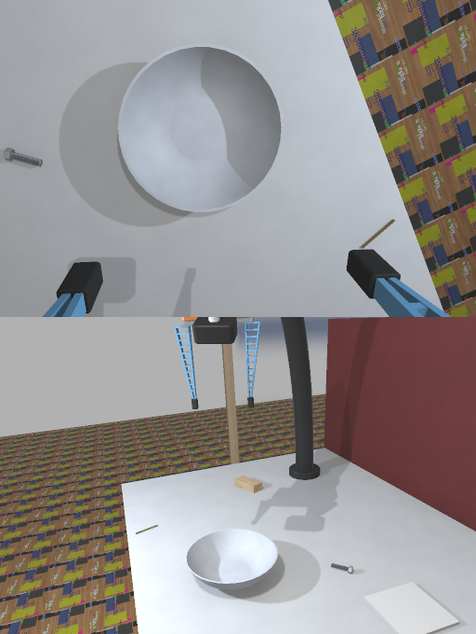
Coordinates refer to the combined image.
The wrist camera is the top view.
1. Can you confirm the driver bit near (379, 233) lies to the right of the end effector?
yes
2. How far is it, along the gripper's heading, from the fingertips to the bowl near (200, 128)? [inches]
Around 11.9 inches to go.
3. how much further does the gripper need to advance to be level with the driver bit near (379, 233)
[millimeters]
About 301 millimeters along the axis.
